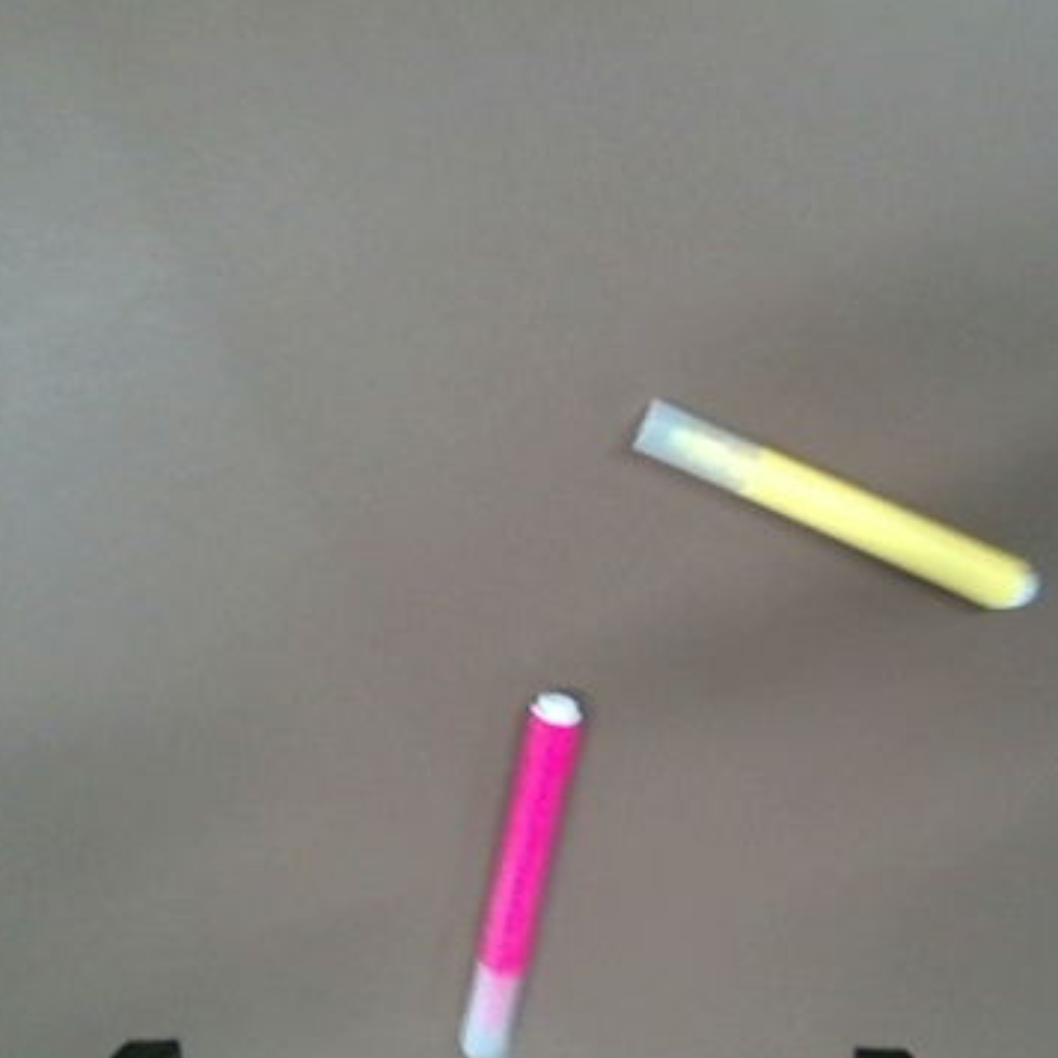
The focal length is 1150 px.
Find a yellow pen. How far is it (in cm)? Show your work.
Location: (997, 581)
Endpoints: (644, 424), (1032, 596)
Size in the image = √((1032 - 644)² + (596 - 424)²) = 424 px
Physical size ≈ 13.2 cm
Distance from the camera = focal length × physical size / size in the image = 1150 × 13.2 / 424 = 35.8 cm
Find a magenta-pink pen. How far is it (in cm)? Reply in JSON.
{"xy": [554, 717], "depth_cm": 35.8}
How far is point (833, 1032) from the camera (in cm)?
40.8
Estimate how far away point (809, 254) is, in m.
0.327
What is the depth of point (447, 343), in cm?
32.8
